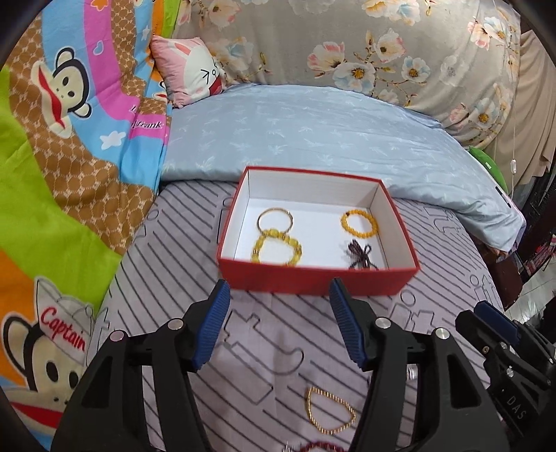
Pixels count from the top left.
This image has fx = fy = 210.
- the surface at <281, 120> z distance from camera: 0.568 m.
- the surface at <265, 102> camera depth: 0.725 m.
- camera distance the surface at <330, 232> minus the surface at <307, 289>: 0.089 m.
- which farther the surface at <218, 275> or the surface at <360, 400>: The surface at <218, 275>.
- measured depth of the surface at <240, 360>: 0.190 m.
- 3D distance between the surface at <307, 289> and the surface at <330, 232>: 0.118 m.
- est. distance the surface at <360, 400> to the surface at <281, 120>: 0.644 m.
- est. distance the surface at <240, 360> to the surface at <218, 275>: 0.112 m.
